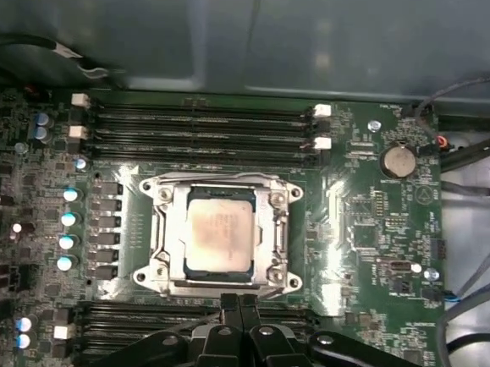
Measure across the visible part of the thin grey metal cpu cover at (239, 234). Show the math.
Real size: about 8.3 cm
Opposite edges: (152, 234), (287, 235)
Size in pixels = sqrt((287 - 152)^2 + (235 - 234)^2) = 135 px
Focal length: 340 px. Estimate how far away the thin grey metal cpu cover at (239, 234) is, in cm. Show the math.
Depth = focal length * real size / size in pixels = 340 * 8.3 / 135 = 20.9 cm
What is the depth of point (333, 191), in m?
0.215
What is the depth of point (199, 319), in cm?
20.1
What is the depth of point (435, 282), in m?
0.209
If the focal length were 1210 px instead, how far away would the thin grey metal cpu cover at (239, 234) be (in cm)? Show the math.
Depth = focal length * real size / size in pixels = 1210 * 8.3 / 135 = 74.4 cm
